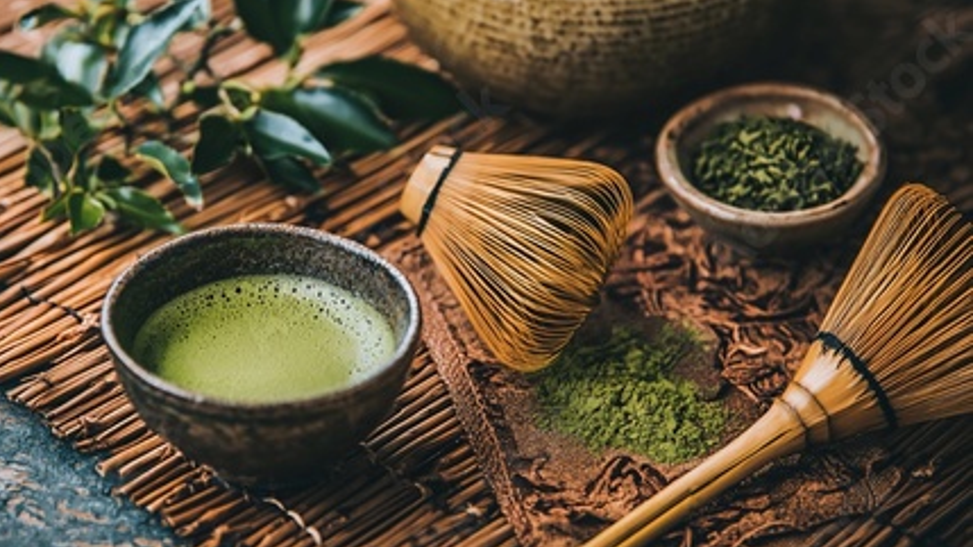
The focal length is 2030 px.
direct distance the green leafy sprig located at (130, 103)–the ceramic tea bowl located at (261, 423): 250 millimeters
farther object (the green leafy sprig located at (130, 103) | the bamboo whisk located at (520, 243)): the green leafy sprig
the ceramic tea bowl located at (261, 423)-the spot at pixel (454, 216) closer to camera: the ceramic tea bowl located at (261, 423)
the pile of matcha powder located at (631, 396) depth from viewpoint: 695 millimeters
the spot at pixel (851, 3) distance from lens: 886 millimeters
